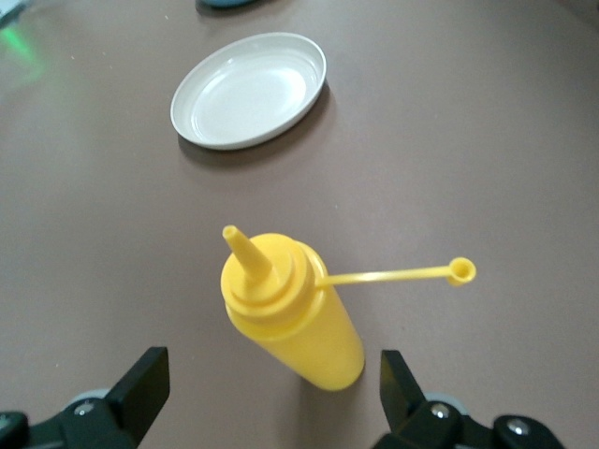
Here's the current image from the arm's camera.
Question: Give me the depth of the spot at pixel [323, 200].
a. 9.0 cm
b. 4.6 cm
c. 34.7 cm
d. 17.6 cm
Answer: c.

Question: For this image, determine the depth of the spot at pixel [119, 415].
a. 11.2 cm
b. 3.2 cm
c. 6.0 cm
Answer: a.

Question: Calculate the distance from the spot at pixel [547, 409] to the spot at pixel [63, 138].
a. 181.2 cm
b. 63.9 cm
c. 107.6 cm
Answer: b.

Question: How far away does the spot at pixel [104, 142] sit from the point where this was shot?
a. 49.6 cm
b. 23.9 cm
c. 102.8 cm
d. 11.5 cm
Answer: a.

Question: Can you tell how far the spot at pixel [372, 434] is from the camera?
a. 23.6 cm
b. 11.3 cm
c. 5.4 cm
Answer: a.

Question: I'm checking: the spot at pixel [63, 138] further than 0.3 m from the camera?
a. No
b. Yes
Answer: b.

